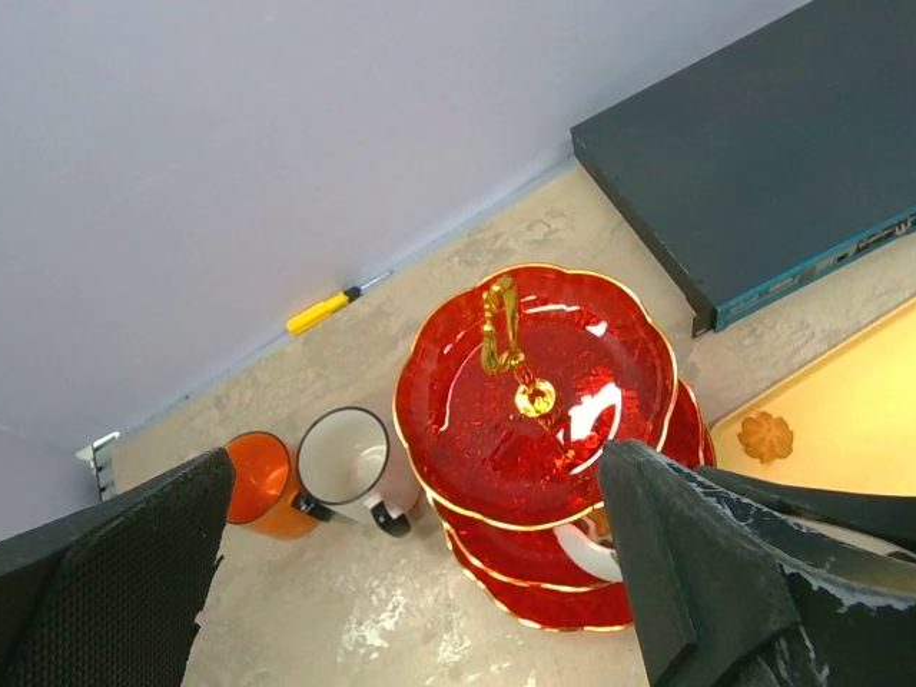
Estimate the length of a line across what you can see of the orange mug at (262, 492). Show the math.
Physical size ≈ 11.1 cm
Opposite edges: (228, 442), (294, 538)
Size in pixels = √((294 − 228)² + (538 − 442)²) = 116 px
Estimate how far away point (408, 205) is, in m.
0.711
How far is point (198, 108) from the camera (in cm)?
53.5
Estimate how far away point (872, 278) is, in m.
0.565
